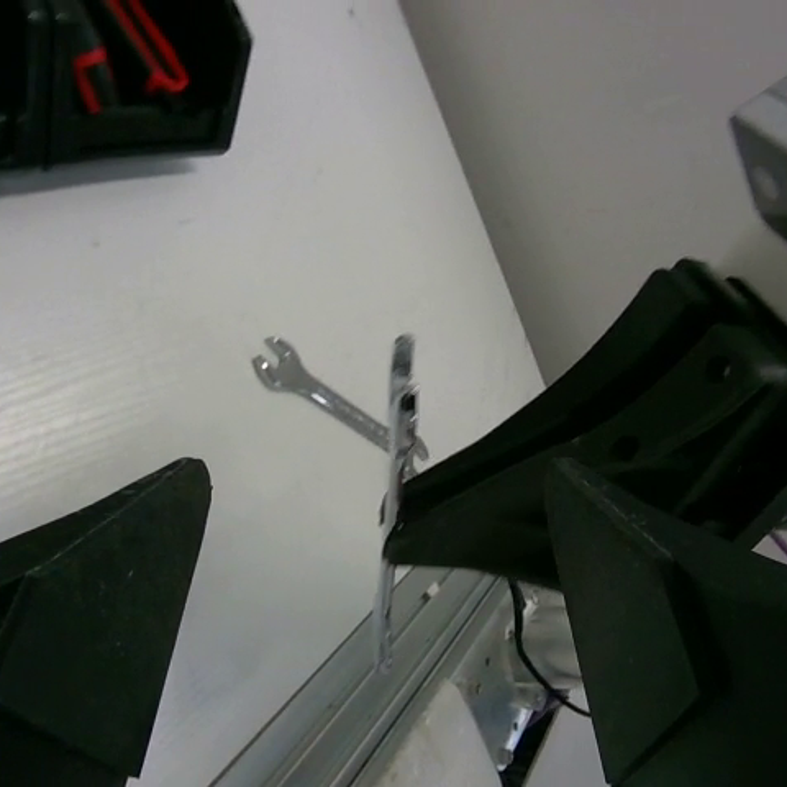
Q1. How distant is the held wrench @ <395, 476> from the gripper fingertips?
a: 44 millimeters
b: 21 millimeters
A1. a

